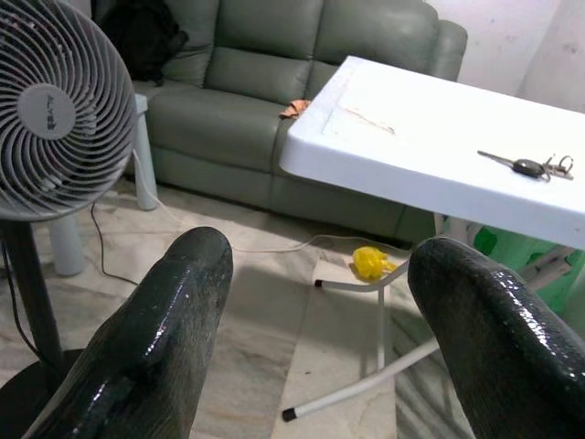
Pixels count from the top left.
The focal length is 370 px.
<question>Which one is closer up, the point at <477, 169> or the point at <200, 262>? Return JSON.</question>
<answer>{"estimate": "point at <200, 262>"}</answer>
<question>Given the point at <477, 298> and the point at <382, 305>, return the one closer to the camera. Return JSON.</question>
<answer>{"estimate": "point at <477, 298>"}</answer>
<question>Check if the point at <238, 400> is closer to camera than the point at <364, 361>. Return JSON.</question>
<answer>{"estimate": true}</answer>
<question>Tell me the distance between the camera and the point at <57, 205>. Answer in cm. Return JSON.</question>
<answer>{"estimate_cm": 47.9}</answer>
